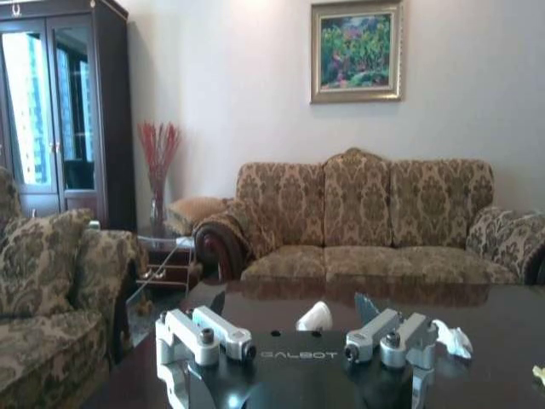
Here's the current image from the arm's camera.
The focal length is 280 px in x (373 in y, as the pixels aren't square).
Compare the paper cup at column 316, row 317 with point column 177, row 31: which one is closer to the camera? the paper cup at column 316, row 317
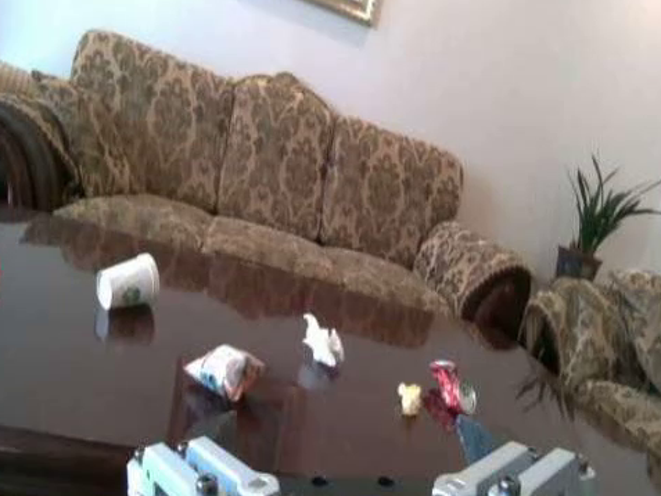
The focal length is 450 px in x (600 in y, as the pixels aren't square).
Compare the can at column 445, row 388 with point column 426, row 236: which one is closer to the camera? the can at column 445, row 388
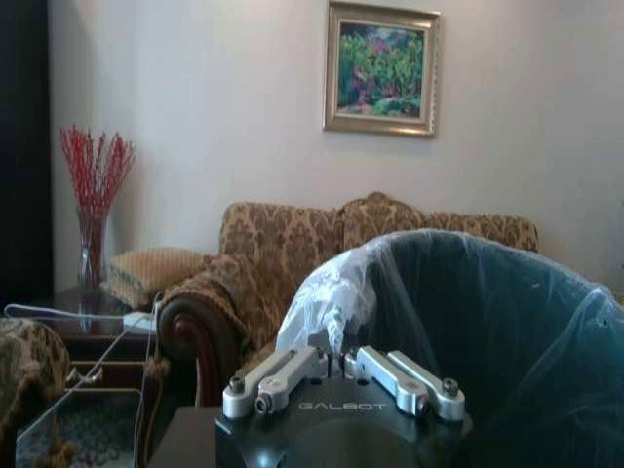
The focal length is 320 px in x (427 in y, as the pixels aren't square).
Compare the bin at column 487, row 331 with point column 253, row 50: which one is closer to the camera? the bin at column 487, row 331
